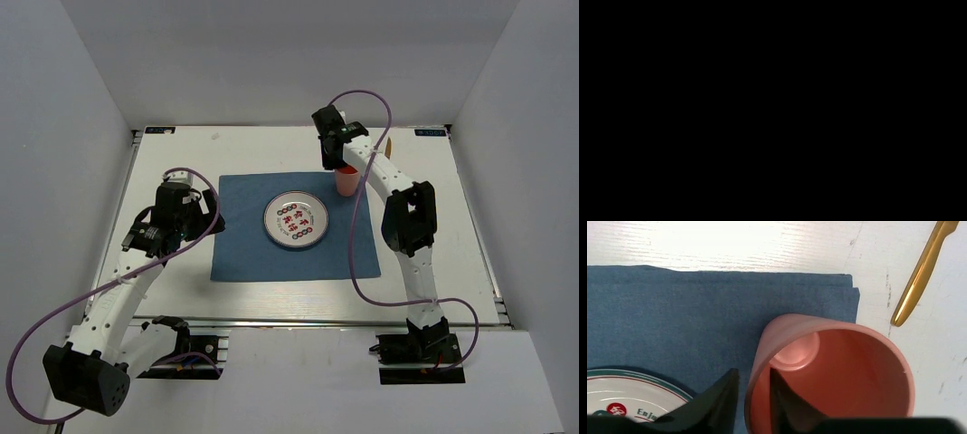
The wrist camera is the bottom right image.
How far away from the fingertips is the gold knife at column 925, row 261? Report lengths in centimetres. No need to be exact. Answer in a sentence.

From the fingertips, the distance to the gold knife at column 925, row 261 comes to 22 cm.

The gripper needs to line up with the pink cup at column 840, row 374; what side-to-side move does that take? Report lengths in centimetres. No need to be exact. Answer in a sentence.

The arm's lateral step to align the jaws with the pink cup at column 840, row 374 is 7 cm right.

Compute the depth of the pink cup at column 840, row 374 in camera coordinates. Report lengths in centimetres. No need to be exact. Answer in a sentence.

The camera sees the pink cup at column 840, row 374 at a depth of 21 cm.

